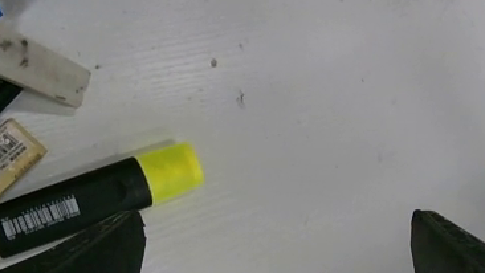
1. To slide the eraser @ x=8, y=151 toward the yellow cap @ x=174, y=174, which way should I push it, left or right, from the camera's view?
right
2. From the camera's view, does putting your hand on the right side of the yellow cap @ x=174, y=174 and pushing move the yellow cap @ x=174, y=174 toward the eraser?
yes
